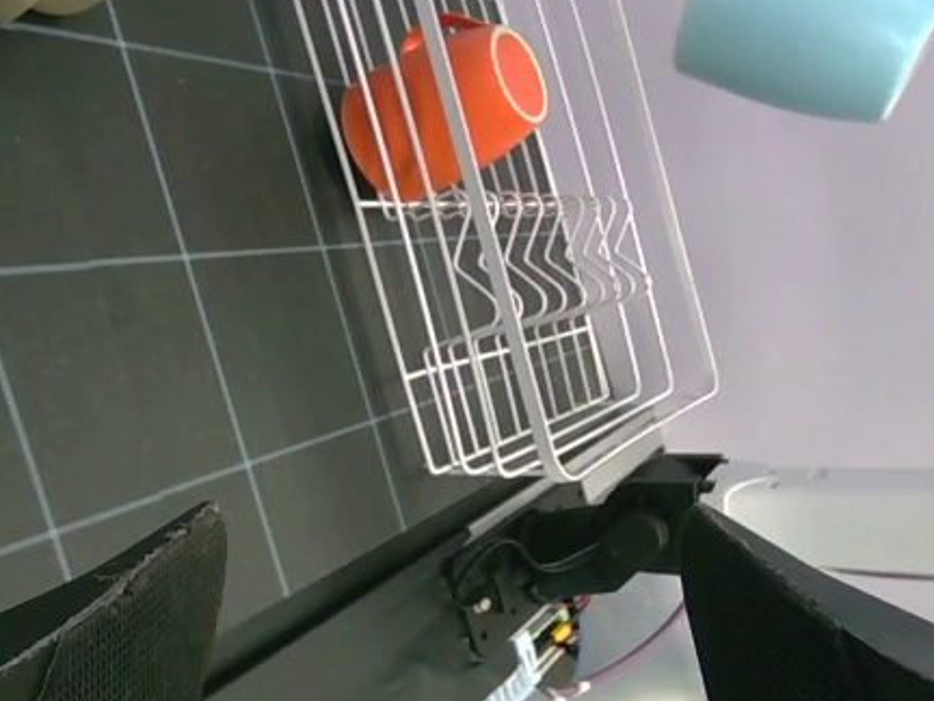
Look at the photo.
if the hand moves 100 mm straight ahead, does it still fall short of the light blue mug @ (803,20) Yes
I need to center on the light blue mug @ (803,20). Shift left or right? Right
